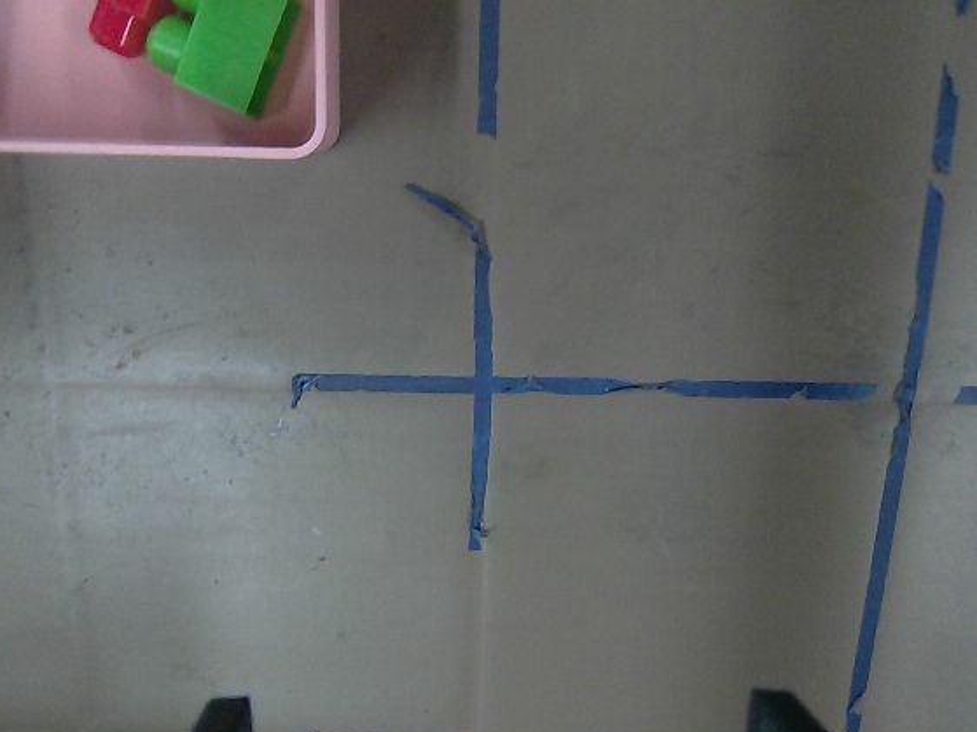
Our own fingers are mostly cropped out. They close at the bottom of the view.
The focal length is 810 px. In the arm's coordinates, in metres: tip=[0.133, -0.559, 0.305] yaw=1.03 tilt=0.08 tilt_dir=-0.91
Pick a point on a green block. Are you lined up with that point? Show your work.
Green block: at (224, 53)
Going straight down, the gripper lands at: (472, 419)
Gap right in the image ≈ -0.116 m
Gap up in the image ≈ 0.189 m
Image right, in the arm's axes = (cos(yaw), sin(yaw)) = (cos(1.03), sin(1.03)) = (0.515, 0.857)
Image up, in the arm's axes = (-sin(yaw), cos(yaw)) = (-0.857, 0.515)
Move = gap right × image right + gap up × image up = -0.116 × (0.515, 0.857) + 0.189 × (-0.857, 0.515) = (-0.222, -0.002) m
Target = tip + move = (0.133, -0.559) + (-0.222, -0.002) = (-0.089, -0.561) m
Distance to move = √((-0.222)² + (-0.002)²) = 0.222 m
Lined up (within 0.02 m)? 0.222 ≥ 0.02, so no
